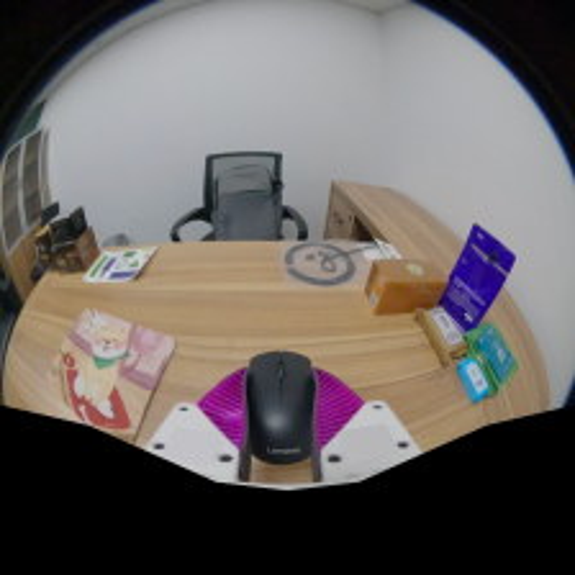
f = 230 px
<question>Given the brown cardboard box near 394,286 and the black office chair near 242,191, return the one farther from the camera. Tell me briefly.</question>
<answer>The black office chair is the more distant one.</answer>
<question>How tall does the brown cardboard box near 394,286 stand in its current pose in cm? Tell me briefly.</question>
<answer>It stands 7.8 cm high.</answer>
